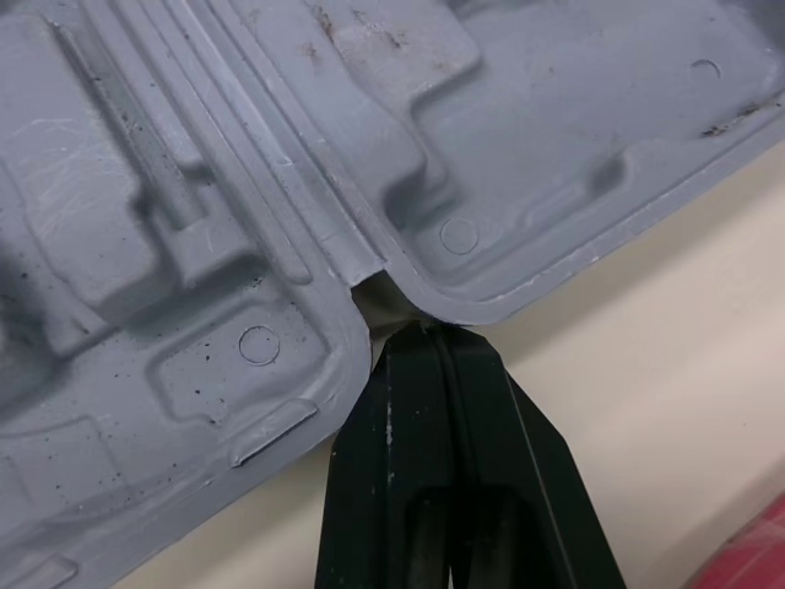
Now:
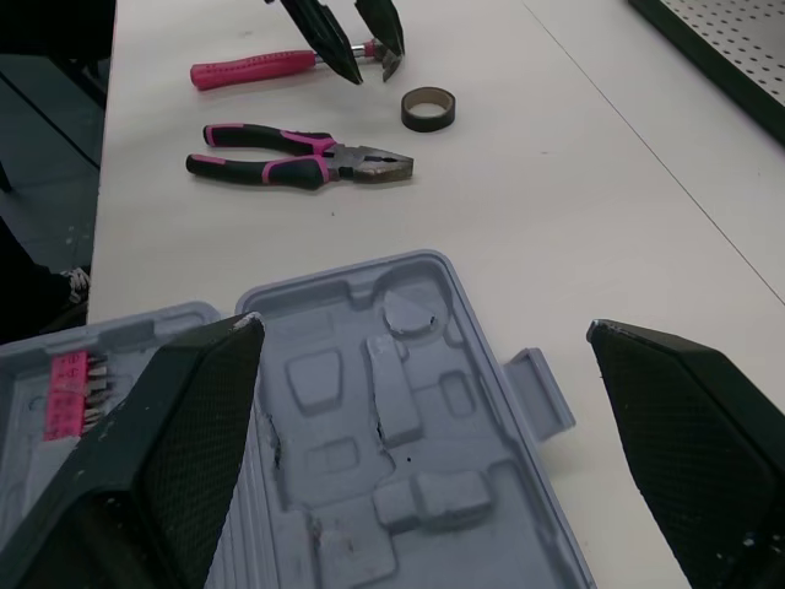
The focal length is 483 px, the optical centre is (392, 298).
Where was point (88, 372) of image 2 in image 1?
out of view
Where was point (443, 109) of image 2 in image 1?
out of view
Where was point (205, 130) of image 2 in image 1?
out of view
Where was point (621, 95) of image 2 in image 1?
out of view
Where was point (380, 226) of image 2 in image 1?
out of view
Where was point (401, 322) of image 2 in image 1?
out of view
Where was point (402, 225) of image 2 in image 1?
out of view
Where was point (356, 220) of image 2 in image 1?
out of view
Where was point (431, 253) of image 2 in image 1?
out of view
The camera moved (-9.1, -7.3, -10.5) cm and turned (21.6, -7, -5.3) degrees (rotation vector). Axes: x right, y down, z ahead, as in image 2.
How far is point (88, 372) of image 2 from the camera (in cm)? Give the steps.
Match in image 1: out of view, so can't triangulate
Depth: about 23.9 cm
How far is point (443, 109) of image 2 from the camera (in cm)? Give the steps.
Match in image 1: out of view, so can't triangulate
Depth: about 37.5 cm
